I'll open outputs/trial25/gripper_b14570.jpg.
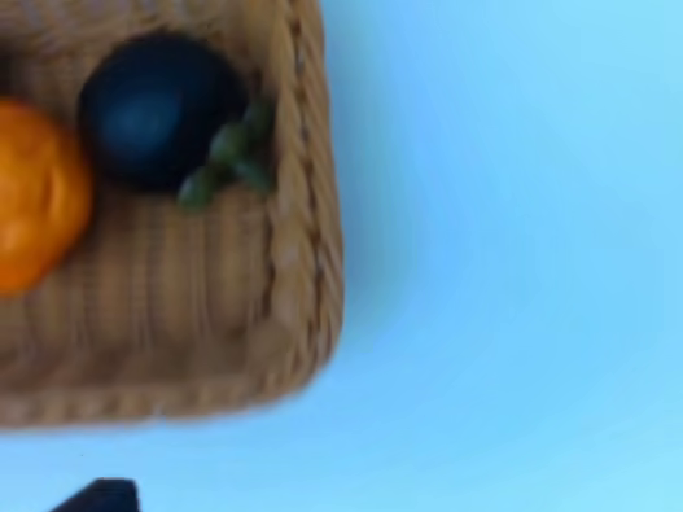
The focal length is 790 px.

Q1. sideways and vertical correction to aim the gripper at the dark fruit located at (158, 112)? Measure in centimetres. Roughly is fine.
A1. 9 left, then 3 up

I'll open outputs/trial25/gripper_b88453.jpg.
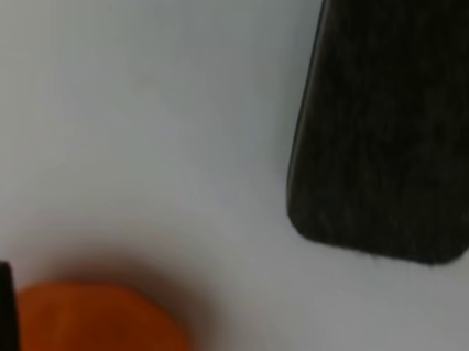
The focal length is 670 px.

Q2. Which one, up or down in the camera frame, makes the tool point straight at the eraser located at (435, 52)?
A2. up

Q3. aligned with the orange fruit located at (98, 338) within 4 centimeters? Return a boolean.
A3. False

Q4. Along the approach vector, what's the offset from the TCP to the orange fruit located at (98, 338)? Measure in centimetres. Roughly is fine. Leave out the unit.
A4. 5

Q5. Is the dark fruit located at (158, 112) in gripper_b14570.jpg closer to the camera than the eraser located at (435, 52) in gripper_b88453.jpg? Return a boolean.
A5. False

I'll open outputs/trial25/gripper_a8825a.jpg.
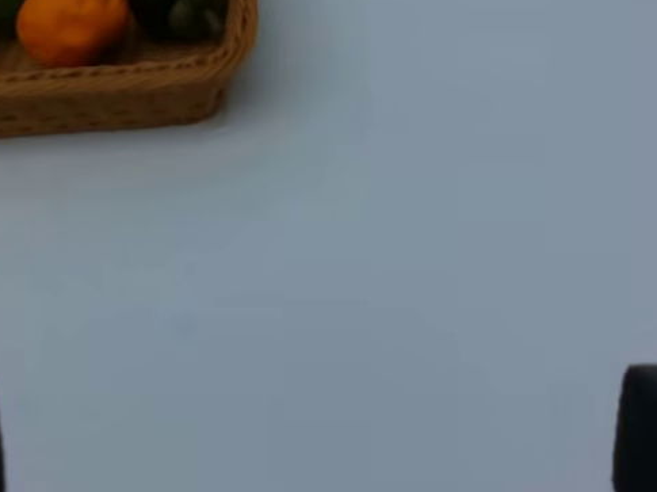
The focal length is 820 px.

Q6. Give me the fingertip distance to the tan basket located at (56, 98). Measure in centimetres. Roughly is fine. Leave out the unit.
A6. 41

